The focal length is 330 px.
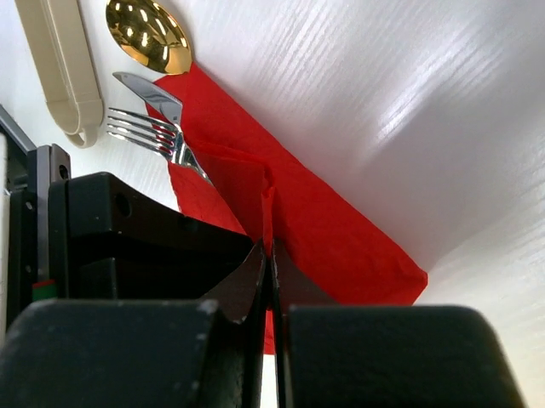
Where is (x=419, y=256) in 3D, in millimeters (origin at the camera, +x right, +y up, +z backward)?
(73, -26, -165)

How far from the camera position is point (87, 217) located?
0.328ft

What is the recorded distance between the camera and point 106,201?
10.2 cm

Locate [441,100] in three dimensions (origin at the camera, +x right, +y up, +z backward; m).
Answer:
(0.069, 0.042, -0.135)

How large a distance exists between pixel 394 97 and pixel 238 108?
0.085 m

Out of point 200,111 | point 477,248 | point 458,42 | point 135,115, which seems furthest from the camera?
point 135,115

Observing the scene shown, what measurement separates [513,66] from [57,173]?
0.165 metres

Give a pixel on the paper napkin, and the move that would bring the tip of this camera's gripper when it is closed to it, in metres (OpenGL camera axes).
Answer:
(341, 239), offset (0.037, 0.000, -0.019)

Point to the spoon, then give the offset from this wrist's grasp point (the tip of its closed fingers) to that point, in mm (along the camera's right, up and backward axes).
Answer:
(146, 35), offset (-72, 117, -45)

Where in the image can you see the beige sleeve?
(64,69)

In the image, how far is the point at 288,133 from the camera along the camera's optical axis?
18.0 cm

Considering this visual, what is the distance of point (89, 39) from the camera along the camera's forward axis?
9.40 inches

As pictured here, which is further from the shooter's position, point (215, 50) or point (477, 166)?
point (215, 50)

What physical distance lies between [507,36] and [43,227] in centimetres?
16.9

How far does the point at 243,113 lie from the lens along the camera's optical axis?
0.188m

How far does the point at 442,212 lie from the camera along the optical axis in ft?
0.497

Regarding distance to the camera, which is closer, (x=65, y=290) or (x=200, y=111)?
(x=65, y=290)

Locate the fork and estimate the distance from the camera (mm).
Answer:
(157, 137), 227 mm

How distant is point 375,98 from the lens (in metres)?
0.149

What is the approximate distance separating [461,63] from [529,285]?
9.9 centimetres

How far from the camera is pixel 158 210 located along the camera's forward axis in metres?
0.126
